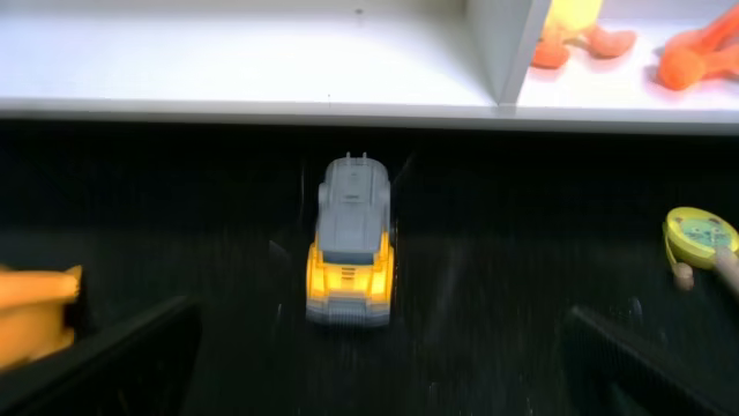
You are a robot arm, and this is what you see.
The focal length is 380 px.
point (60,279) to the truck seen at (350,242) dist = 18 centimetres
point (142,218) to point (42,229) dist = 9 centimetres
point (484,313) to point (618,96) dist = 20 centimetres
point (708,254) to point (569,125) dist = 15 centimetres
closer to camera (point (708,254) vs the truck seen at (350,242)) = the truck seen at (350,242)
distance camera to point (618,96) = 29 centimetres
